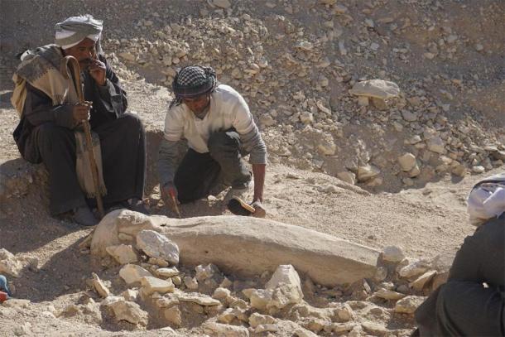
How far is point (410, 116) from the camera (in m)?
6.73
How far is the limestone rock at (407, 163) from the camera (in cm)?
636.3
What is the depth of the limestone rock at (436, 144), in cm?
655.1
